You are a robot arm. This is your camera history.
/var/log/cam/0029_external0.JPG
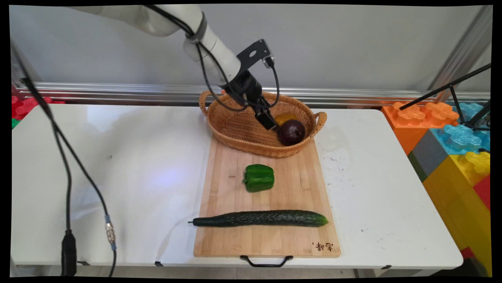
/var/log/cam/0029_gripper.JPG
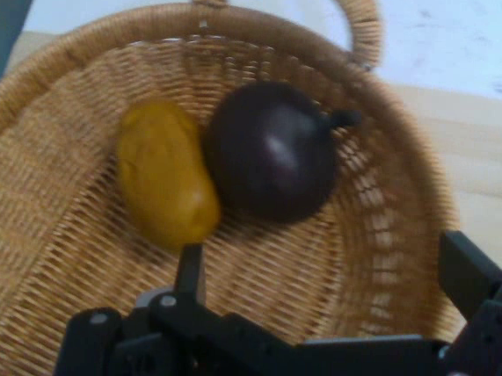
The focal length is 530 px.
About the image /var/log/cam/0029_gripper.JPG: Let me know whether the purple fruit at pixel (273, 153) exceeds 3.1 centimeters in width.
Yes
